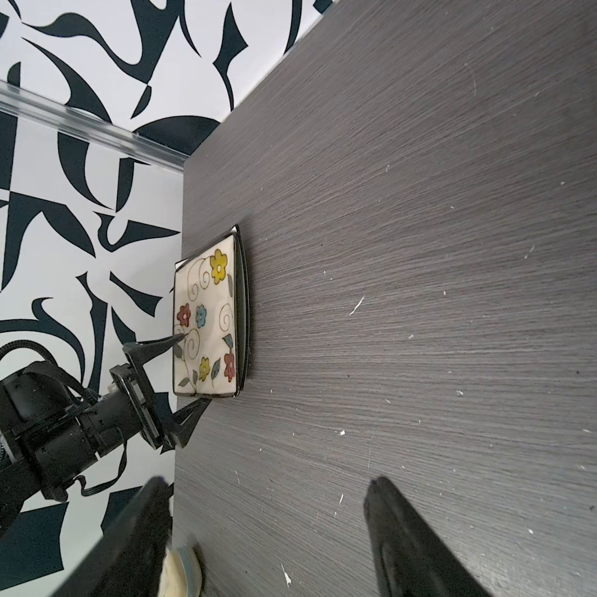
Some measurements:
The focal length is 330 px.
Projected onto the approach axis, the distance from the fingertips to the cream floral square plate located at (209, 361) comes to 34.8cm.
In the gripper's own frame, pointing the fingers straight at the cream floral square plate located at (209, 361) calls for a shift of 8.6cm left and 21.1cm down.
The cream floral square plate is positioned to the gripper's left.
